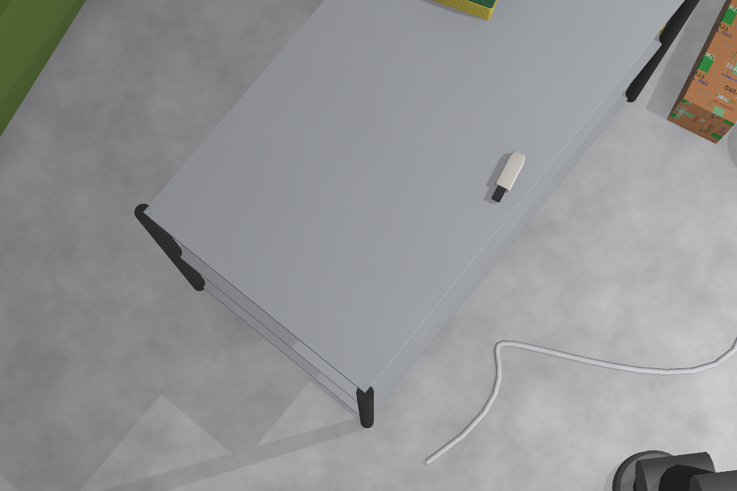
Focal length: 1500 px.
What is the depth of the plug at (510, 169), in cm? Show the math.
Actual span ≈ 4.5 cm
Opposite edges: (495, 200), (519, 153)
Apparent span = √((519 - 495)² + (200 - 153)²) = 53 px
Depth = focal length × actual span / apparent span = 1500 × 4.5 / 53 = 127.4 cm
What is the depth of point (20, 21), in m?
1.598
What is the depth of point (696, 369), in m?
1.666
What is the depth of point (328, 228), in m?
1.273
